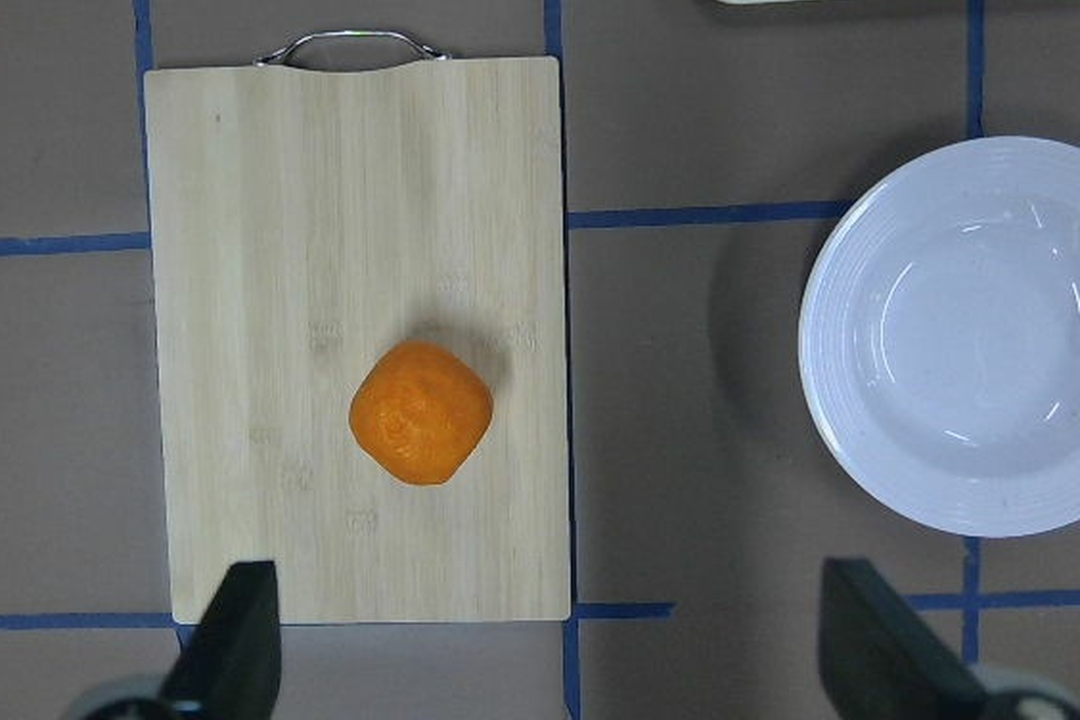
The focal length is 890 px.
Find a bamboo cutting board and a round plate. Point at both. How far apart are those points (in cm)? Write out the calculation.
Bamboo cutting board: at (345, 213), depth ≈ 52.1 cm
Round plate: at (941, 299), depth ≈ 51.5 cm
Difference in the image plane ≈ 35.1 cm
Depth difference = 52.1 − 51.5 = 0.6 cm
Distance = √(difference in the image plane² + depth difference²) = √(35.1² + 0.6²) = 35.1 cm
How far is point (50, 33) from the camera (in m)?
0.52
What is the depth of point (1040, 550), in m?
0.53
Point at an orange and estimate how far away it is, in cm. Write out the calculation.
Location: (422, 408)
Edges: (369, 372), (470, 452)
Apparent size = √((470 − 369)² + (452 − 372)²) = 129 px
Physical size ≈ 6.9 cm
Distance from the camera = focal length × physical size ÷ apparent size = 890 × 6.9 ÷ 129 = 47.6 cm
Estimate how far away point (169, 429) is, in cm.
53.5
